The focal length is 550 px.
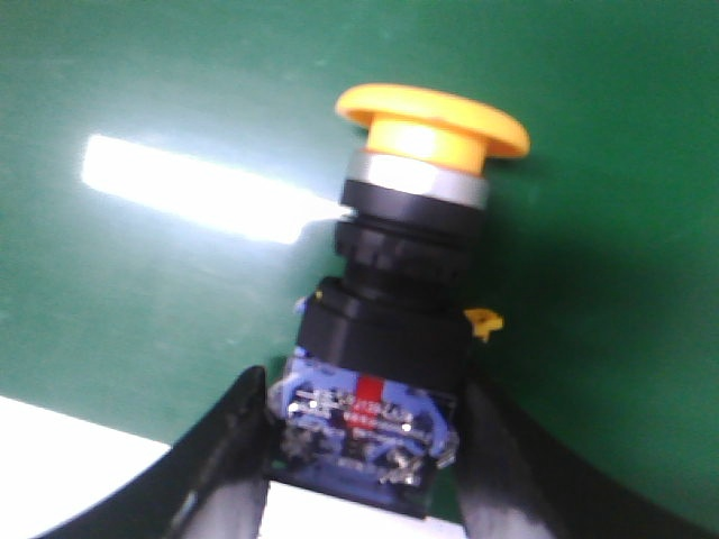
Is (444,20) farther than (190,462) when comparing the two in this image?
Yes

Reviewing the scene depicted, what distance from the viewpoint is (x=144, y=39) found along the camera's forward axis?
135mm

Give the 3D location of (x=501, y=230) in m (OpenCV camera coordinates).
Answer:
(0.035, -0.006, 0.132)

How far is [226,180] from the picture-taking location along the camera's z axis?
0.443 ft

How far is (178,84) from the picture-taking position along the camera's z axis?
0.14 m

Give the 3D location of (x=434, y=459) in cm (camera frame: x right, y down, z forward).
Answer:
(1.4, 3.7, 10.1)

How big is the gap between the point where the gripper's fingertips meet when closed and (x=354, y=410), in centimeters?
1.8

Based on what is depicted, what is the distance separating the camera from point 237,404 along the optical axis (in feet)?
0.31

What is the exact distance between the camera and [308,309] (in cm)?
10.1

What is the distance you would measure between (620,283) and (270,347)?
8.5 centimetres

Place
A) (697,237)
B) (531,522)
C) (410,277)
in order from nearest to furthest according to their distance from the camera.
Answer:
1. (531,522)
2. (410,277)
3. (697,237)

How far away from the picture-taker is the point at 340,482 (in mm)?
101

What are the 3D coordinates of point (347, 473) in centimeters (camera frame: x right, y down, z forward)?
(-0.1, 3.9, 10.1)

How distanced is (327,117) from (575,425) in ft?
0.31

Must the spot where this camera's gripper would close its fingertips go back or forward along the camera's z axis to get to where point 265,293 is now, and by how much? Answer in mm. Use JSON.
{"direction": "forward", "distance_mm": 19}

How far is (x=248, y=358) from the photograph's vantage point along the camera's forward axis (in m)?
0.14

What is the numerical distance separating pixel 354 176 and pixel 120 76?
0.238 feet

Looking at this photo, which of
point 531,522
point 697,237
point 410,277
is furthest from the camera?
point 697,237

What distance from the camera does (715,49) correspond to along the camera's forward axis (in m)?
0.13

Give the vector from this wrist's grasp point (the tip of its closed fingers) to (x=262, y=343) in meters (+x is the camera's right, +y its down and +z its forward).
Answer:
(-0.026, -0.011, 0.020)

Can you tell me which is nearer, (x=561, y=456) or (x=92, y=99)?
(x=561, y=456)

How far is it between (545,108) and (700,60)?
1.43 inches

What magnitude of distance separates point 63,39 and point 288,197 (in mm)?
67

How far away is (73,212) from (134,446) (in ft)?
0.20

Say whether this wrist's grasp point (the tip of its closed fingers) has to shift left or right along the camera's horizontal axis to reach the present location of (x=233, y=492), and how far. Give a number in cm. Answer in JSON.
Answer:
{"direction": "left", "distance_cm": 2.1}

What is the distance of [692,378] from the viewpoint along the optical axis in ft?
0.43
